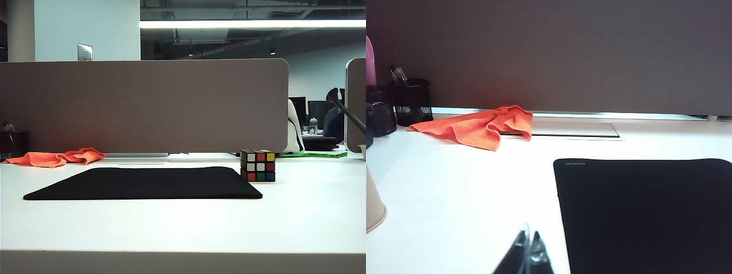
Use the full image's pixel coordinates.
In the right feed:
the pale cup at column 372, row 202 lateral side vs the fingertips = left
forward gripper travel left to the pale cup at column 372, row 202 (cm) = 18.0
